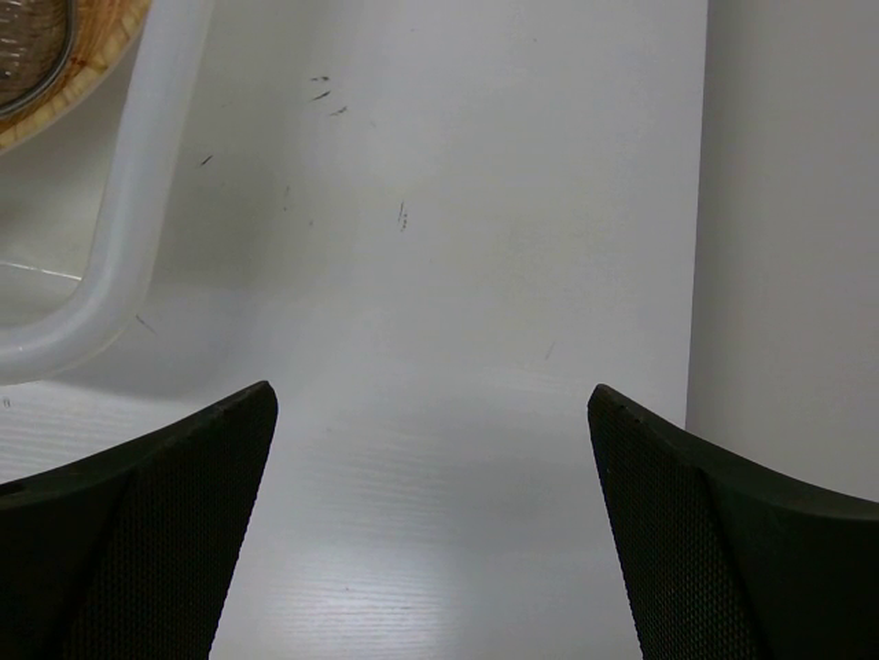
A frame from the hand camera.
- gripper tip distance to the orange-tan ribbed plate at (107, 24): 268 mm
